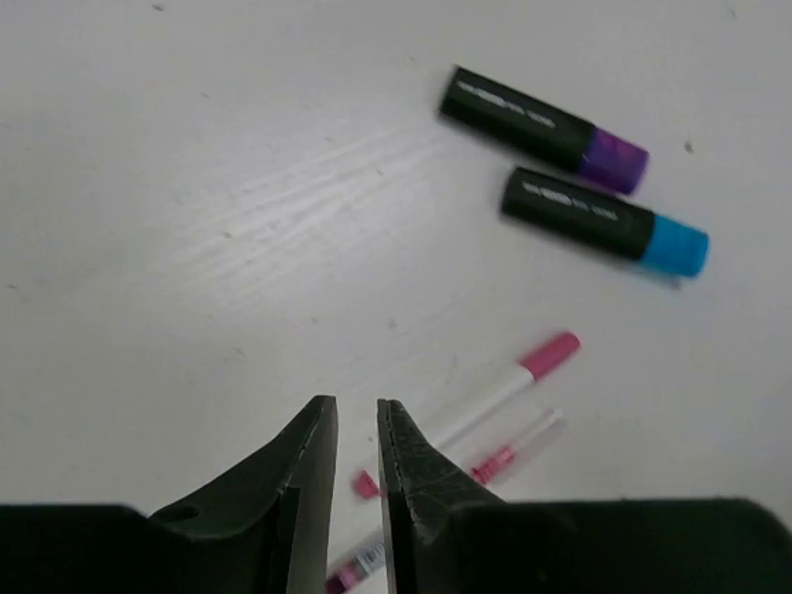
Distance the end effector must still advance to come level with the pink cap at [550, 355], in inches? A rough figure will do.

3 in.

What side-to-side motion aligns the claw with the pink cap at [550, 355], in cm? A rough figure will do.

Right 9 cm.

